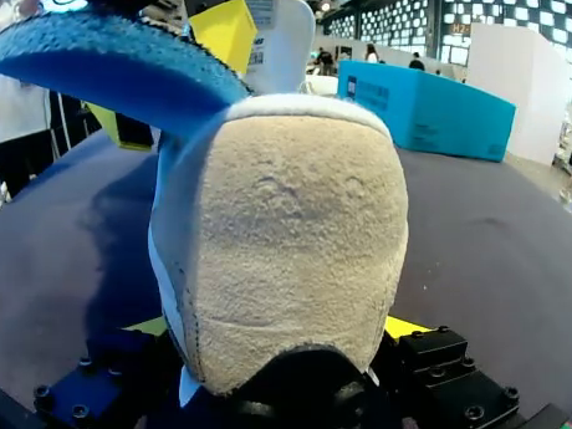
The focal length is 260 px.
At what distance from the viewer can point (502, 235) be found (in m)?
0.21

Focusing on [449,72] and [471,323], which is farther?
[449,72]

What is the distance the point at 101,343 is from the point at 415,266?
19.4cm

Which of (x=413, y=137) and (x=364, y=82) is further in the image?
(x=364, y=82)

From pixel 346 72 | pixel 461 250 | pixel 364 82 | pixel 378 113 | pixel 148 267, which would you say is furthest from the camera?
pixel 346 72

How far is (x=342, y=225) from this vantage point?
0.173 feet

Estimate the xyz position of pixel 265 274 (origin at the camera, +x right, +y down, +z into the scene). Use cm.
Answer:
(-0.4, 1.2, 5.3)

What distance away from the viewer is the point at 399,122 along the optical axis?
1.298 ft

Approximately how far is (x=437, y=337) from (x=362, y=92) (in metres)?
0.56

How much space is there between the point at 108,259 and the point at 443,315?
24.1 cm

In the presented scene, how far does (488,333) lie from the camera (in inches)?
4.74

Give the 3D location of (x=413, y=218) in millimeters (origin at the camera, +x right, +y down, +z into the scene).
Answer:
(122, 3, 230)

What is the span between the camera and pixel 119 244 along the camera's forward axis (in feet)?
0.59

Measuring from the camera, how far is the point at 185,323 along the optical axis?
0.06 meters

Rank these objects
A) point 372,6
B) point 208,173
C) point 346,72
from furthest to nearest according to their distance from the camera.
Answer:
point 372,6 > point 346,72 > point 208,173

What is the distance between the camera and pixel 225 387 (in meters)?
0.06

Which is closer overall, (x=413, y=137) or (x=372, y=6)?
(x=413, y=137)

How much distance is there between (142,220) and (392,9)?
7915 millimetres

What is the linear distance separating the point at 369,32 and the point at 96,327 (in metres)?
7.90

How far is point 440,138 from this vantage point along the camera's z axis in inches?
15.22

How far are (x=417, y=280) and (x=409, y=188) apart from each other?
15.1cm

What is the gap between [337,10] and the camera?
557.4 cm

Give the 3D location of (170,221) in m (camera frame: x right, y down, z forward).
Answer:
(-0.027, 0.002, 0.057)
